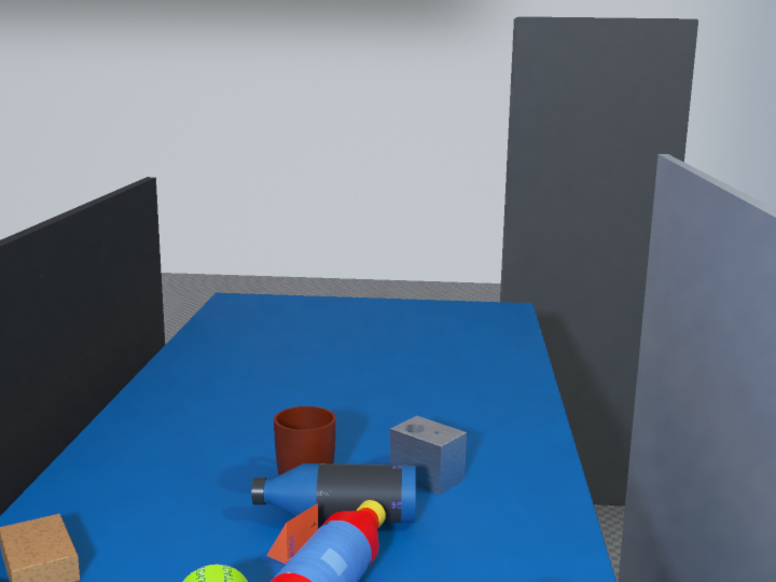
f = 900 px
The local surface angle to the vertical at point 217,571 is 83 degrees.
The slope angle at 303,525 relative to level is 90 degrees.
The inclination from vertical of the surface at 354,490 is 32 degrees.
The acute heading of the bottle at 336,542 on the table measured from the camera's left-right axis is 68 degrees.
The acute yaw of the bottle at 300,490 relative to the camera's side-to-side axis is 1 degree.
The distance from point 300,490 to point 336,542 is 135mm.
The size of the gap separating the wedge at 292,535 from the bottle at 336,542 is 24mm.
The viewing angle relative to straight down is 75 degrees.
